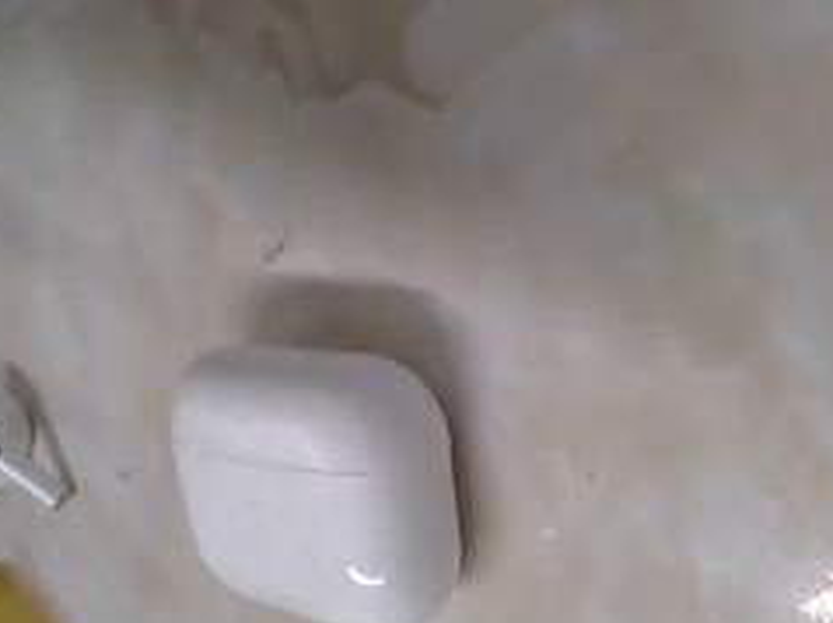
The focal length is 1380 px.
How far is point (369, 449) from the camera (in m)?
0.202
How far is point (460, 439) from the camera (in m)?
0.211
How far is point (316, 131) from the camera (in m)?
0.222
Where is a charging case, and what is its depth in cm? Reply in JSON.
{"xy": [313, 453], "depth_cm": 20.5}
